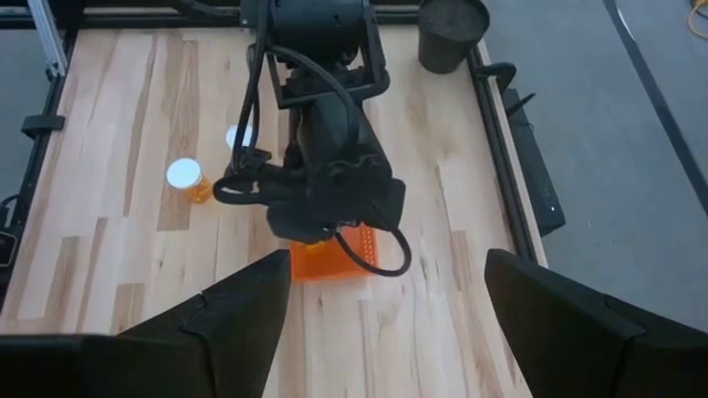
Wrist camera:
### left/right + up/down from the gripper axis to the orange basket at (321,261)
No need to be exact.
6 cm left, then 21 cm down

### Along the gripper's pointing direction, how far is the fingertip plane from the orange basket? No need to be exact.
around 36 cm

